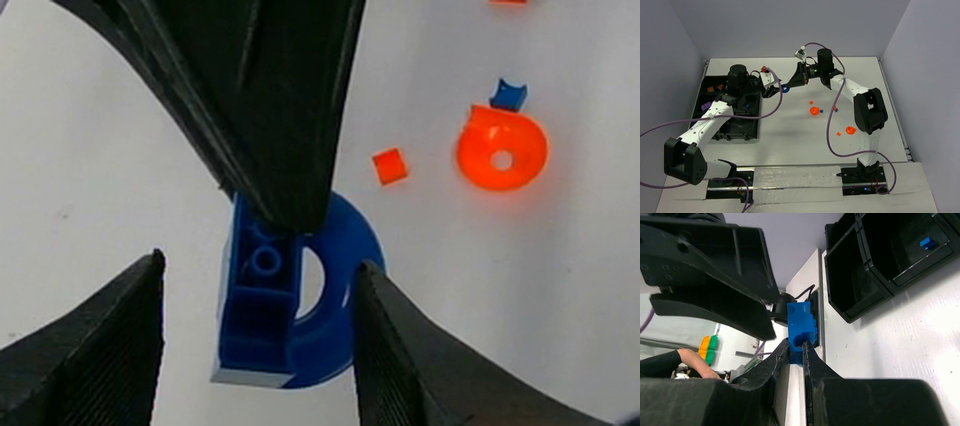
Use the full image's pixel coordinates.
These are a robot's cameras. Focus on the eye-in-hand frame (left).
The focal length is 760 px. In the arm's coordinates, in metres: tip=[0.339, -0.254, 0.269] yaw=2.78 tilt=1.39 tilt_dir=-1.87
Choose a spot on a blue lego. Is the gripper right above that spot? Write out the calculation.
Blue lego: at (292, 292)
Going straight down, the gripper lands at: (283, 302)
Offset right in the picture ≈ 0.002 m
Offset up in the picture ≈ 0.002 m
Picture right, in the arm's axes = (cos(yaw), sin(yaw)) = (cos(2.78), sin(2.78)) = (-0.935, 0.354)
Picture up, in the arm's axes = (-sin(yaw), cos(yaw)) = (-0.354, -0.935)
Move = offset right × picture right + offset up × picture up = 0.002 × (-0.935, 0.354) + 0.002 × (-0.354, -0.935) = (-0.003, -0.001) m
Goal = tip + move = (0.339, -0.254) + (-0.003, -0.001) = (0.336, -0.255) m
Length of the move = √((-0.003)² + (-0.001)²) = 0.003 m
Lined up (within 0.02 m)? 0.003 < 0.02, so yes
